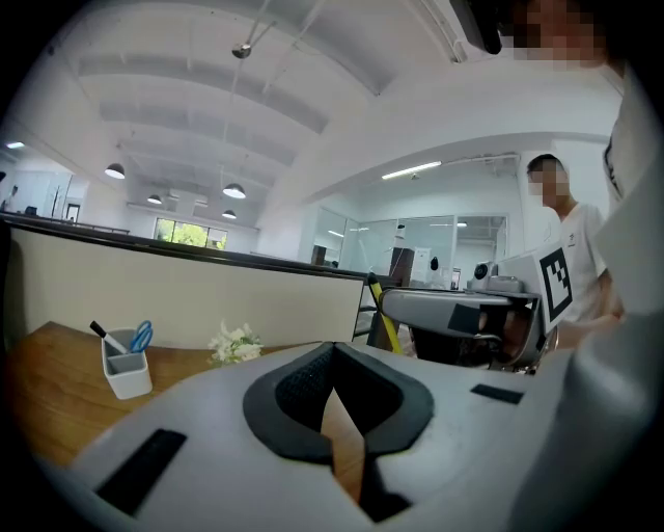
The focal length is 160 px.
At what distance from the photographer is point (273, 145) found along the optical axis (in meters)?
2.942

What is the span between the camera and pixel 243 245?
16.380 ft

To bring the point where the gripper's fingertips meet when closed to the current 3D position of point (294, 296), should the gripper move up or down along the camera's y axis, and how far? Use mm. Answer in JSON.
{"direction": "down", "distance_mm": 64}

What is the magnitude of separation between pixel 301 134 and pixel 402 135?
240.5 centimetres

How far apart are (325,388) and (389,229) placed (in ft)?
12.259

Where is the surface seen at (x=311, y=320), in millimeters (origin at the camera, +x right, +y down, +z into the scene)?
(-89, 224, 601)

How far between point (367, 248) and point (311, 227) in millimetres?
1531

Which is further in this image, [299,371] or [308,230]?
[308,230]

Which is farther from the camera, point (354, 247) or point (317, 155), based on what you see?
point (354, 247)

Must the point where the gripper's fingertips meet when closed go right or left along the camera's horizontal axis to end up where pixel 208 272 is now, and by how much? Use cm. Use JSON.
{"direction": "left", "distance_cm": 37.1}

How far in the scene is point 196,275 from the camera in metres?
0.358

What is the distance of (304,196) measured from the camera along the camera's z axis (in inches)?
106.29

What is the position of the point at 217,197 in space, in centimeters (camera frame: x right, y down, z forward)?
(-395.1, -226.2, 433.9)

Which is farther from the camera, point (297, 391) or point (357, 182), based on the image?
point (357, 182)

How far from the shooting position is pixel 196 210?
4.030 meters

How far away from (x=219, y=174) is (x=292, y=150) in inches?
97.69

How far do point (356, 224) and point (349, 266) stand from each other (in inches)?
44.97

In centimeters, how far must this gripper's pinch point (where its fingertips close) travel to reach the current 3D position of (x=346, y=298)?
61.9

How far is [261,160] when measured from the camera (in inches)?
132.25

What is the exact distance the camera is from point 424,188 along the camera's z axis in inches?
108.35

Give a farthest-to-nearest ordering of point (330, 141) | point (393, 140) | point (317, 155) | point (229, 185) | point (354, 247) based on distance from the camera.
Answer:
1. point (354, 247)
2. point (229, 185)
3. point (317, 155)
4. point (330, 141)
5. point (393, 140)

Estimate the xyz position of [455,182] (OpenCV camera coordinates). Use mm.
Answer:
(2274, -1535, 2275)

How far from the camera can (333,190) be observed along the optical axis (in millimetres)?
2305

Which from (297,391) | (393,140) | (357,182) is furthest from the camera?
(357,182)

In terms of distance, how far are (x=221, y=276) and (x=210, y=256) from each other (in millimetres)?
73

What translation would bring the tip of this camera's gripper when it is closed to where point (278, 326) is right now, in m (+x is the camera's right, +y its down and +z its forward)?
(-0.204, 0.167, 0.404)

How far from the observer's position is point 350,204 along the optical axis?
12.670 ft
